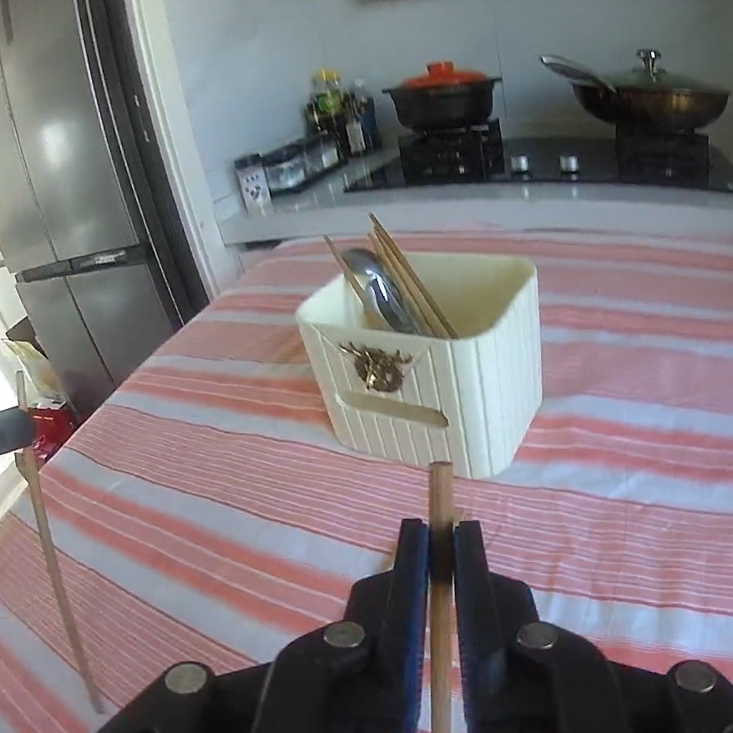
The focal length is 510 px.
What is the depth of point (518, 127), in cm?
117.1
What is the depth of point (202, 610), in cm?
31.5
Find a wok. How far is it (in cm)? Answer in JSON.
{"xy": [647, 100], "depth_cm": 71.7}
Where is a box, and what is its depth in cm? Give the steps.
Position in the image: (401, 397)
Opposite edges: (312, 366), (540, 366)
Apparent size = 540 - 312 = 228 px
True size ≈ 17.4 cm
Distance = focal length * true size / apparent size = 510 * 17.4 / 228 = 38.9 cm
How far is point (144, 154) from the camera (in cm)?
77.6
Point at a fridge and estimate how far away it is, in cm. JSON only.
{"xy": [72, 190], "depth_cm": 90.7}
